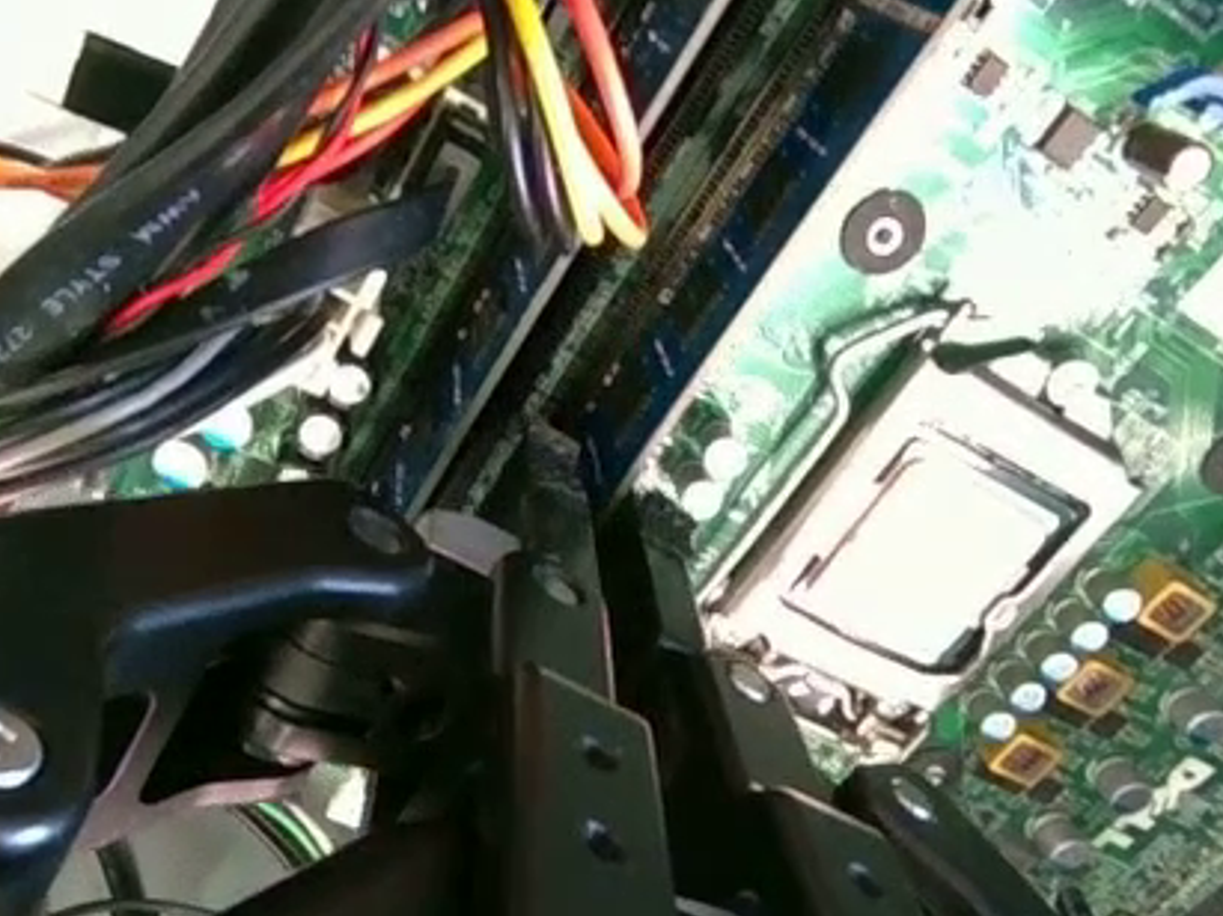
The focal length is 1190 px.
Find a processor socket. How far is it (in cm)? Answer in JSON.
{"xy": [956, 507], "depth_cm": 18.3}
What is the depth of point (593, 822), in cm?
8.4
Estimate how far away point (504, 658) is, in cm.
11.0
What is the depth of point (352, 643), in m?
0.107
